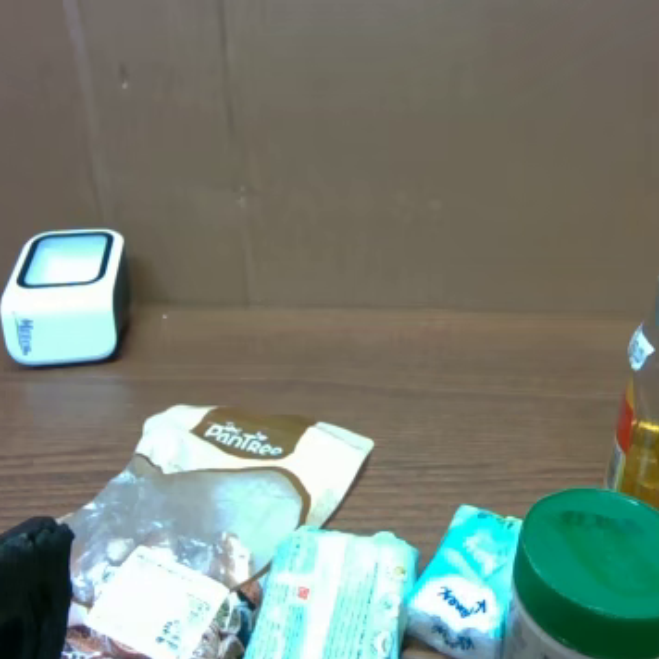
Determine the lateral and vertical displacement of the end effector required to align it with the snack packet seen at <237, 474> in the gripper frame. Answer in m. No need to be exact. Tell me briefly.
Move the gripper 0.09 meters left and 0.16 meters down.

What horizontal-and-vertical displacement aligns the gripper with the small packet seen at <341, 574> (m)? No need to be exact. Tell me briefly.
Just 0.02 meters left and 0.15 meters down.

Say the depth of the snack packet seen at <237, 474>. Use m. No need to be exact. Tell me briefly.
Approximately 0.36 meters.

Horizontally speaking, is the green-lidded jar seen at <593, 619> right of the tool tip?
yes

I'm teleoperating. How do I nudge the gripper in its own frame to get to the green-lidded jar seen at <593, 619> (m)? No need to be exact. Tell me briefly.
It's 0.07 meters right, 0.10 meters down and 0.07 meters forward.

